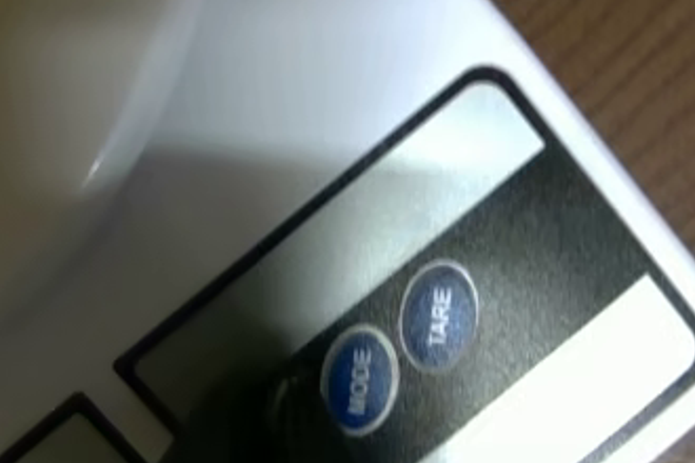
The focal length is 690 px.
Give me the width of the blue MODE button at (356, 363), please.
1.0 cm
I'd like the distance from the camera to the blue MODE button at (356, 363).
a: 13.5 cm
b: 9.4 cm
b: 9.4 cm
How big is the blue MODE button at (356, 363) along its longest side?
1.5 cm
